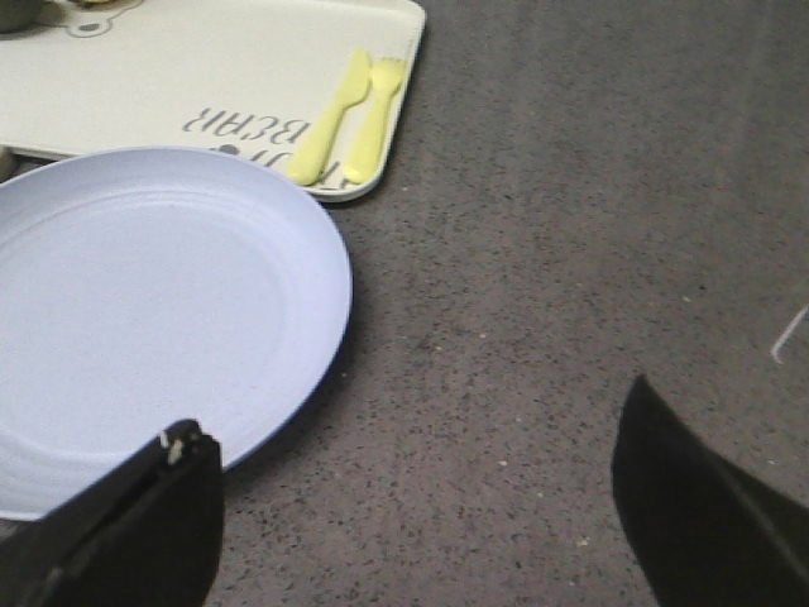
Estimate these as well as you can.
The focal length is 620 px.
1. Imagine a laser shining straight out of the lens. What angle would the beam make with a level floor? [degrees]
51
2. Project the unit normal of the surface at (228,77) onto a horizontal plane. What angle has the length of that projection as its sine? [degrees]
0
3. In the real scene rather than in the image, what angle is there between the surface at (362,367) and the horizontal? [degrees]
0
